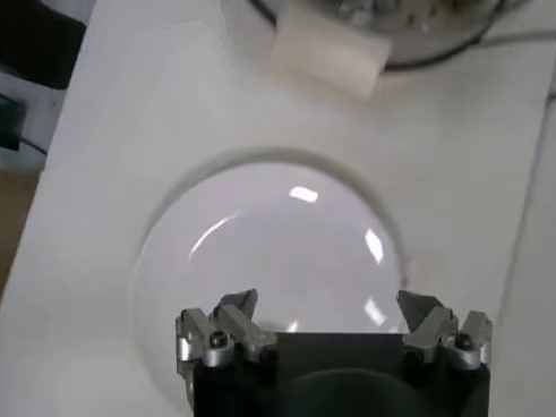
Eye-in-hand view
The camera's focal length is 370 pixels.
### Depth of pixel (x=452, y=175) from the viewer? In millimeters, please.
460 mm, roughly.

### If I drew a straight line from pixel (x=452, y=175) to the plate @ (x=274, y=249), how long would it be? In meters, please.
Best guess: 0.247 m.

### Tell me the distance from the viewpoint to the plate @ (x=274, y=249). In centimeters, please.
Around 44.2 cm.

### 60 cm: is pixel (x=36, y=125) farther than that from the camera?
yes

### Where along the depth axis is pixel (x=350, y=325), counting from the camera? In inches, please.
It's 17.6 in away.

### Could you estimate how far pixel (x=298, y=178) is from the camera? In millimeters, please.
About 425 mm from the camera.

